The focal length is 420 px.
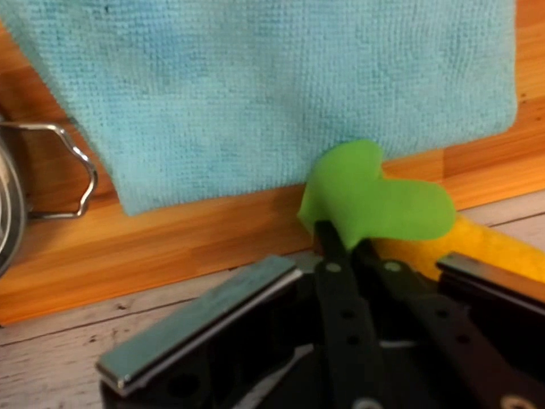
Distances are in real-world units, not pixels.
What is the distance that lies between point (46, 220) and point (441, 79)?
160 millimetres

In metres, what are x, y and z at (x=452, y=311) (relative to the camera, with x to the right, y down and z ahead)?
(0.041, 0.025, 0.095)

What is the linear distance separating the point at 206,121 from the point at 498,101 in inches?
4.22

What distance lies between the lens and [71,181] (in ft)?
0.526

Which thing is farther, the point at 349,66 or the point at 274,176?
the point at 274,176

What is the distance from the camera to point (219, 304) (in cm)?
10.4

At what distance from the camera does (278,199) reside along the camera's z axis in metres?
0.174

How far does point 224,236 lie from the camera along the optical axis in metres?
0.181

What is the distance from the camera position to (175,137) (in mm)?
150

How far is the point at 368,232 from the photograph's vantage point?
5.60 inches

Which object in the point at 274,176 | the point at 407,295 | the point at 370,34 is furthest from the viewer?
the point at 274,176

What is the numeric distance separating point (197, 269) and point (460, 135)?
0.124 metres

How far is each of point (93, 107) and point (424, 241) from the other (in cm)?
12.1

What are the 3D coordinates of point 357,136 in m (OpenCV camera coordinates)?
(0.032, -0.025, 0.155)

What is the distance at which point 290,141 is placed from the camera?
157 mm

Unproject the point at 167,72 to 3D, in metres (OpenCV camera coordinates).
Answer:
(-0.035, -0.043, 0.137)

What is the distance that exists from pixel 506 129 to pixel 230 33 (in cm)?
11.5

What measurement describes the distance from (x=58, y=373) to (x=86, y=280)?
0.039 m

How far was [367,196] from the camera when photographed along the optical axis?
146mm

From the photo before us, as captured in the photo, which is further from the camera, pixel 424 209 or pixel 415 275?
pixel 424 209

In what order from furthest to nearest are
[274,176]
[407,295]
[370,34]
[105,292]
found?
[105,292] → [274,176] → [370,34] → [407,295]

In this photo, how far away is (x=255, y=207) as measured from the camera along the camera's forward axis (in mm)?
175
